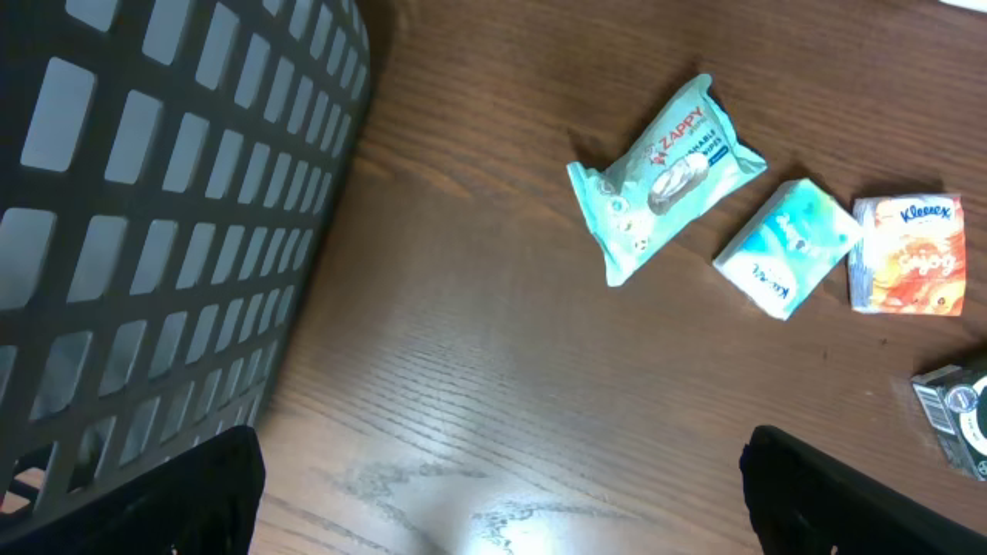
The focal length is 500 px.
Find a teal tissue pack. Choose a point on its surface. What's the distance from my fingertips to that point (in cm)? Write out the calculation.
Where the fingertips would meet: at (492, 455), depth ≈ 9.5 cm
Teal tissue pack: at (687, 164), depth ≈ 29.6 cm
Ahead = object depth - fingertip depth = 29.6 - 9.5 = 20.1 cm
Right of the fingertips ≈ 11.3 cm
Down from the fingertips ≈ -10.1 cm
Straight-line distance = √(ahead² + right² + down²) = √(20.1² + 11.3² + (-10.1)²) = 25.2 cm
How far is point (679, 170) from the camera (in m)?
0.297
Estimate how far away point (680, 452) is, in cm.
34.0
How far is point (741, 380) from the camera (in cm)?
33.5
